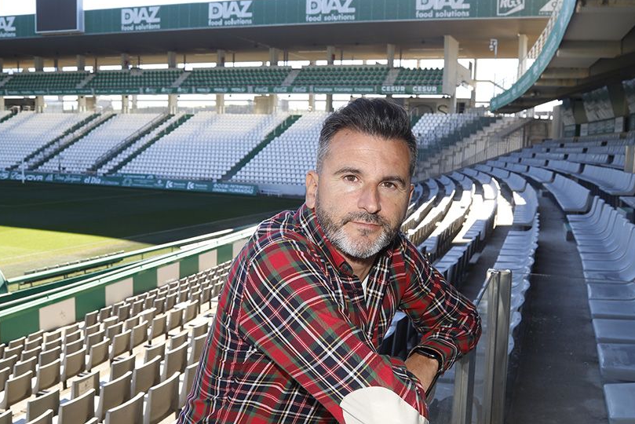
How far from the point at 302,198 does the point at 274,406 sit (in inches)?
1029

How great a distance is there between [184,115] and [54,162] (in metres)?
7.89

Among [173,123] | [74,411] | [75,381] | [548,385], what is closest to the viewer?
[548,385]

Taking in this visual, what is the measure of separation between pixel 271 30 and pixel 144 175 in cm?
981

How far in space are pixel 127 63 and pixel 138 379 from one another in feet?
133

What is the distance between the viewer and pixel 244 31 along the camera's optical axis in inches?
1352

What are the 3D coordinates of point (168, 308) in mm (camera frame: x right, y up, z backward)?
(-2163, -1416, -9574)

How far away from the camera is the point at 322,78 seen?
36.1m

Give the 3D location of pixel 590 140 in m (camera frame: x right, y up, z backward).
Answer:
(10.87, 2.86, -25.09)

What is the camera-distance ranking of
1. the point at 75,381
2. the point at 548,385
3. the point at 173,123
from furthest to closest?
the point at 173,123, the point at 75,381, the point at 548,385

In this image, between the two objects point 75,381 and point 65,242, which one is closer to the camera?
point 75,381

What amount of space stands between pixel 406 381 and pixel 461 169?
27191 mm

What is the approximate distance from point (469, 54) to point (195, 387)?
3866 centimetres

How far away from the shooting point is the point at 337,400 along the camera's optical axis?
3.97 feet

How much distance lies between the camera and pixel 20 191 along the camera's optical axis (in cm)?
2961

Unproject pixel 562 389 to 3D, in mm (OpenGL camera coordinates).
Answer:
(1287, -935, -3301)

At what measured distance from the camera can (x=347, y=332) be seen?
1222mm

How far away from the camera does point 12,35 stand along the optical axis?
127 ft

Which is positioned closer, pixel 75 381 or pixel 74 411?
pixel 74 411

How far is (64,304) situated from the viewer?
9.08m

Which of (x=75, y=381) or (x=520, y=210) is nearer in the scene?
(x=75, y=381)

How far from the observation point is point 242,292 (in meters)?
1.33

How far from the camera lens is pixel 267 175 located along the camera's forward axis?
3130 cm
